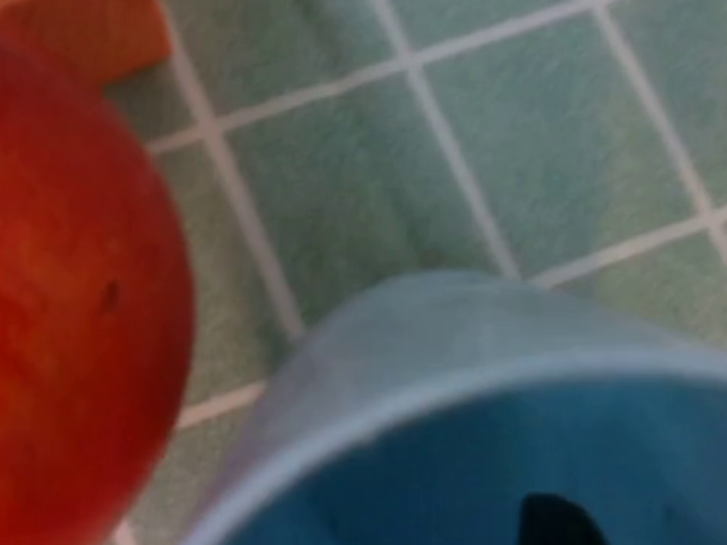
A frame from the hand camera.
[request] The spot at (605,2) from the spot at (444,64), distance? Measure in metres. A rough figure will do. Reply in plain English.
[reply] roughly 0.03 meters
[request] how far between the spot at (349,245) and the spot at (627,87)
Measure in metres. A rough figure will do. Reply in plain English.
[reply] Approximately 0.06 meters.
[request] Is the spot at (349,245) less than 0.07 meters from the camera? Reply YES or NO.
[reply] NO.
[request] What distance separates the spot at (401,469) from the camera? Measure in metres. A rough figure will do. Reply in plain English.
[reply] 0.16 meters from the camera.
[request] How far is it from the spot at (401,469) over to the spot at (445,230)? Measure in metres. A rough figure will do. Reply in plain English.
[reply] Somewhere around 0.04 meters.
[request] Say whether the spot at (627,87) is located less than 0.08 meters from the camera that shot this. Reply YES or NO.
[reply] NO.
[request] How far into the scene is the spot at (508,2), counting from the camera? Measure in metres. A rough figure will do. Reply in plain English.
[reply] Estimated at 0.18 meters.
